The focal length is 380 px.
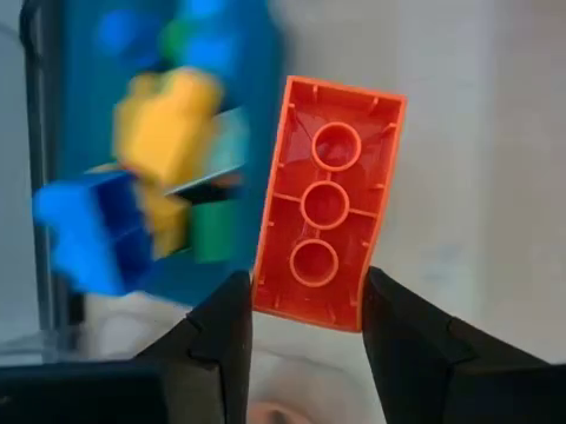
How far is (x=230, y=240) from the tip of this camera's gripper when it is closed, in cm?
10.5

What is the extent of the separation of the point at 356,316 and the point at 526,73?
0.590 feet

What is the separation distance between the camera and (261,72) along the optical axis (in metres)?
0.207

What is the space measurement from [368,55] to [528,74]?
0.085 m

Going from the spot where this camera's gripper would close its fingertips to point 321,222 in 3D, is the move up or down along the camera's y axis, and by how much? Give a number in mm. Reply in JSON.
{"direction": "up", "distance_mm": 18}

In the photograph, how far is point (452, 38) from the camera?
21.4cm

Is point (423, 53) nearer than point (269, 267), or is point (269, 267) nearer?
point (269, 267)

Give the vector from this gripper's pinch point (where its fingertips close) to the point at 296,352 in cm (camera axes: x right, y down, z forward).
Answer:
(0.2, 7.6, 15.1)

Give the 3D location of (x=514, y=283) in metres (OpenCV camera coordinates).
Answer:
(0.128, 0.039, 0.213)

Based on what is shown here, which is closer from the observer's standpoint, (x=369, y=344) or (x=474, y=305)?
(x=369, y=344)

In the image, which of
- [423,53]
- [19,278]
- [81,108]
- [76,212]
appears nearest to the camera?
[76,212]

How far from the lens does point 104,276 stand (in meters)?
0.203

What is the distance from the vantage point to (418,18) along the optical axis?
21.9cm

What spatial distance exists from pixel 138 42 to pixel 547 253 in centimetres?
26.2

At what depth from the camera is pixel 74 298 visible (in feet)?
1.040

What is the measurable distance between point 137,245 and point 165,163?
0.054 m

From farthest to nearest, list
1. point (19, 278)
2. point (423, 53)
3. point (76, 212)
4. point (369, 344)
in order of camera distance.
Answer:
1. point (19, 278)
2. point (423, 53)
3. point (76, 212)
4. point (369, 344)

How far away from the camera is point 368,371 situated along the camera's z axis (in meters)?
0.245

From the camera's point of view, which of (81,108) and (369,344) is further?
(81,108)

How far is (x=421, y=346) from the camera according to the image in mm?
69

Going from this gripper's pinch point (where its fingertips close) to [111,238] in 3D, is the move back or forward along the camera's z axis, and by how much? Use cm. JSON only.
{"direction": "forward", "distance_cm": 8.8}

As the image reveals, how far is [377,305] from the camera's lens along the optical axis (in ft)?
0.289

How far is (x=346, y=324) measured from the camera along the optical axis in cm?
10.1

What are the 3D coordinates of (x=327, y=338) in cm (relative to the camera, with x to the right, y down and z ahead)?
(2.9, 8.4, 25.2)

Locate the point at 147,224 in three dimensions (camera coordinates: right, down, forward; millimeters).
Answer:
(-78, 7, 218)

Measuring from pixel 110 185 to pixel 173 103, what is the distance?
5.4 cm

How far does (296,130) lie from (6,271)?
77.38 inches
